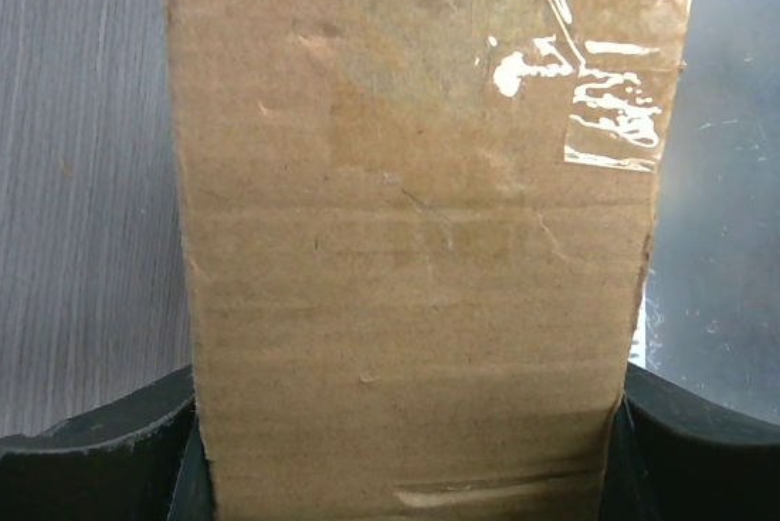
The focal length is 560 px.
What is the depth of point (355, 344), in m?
0.07
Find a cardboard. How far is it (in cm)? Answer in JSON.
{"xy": [424, 97], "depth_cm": 6.7}
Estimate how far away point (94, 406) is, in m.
0.28
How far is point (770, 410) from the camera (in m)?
0.53
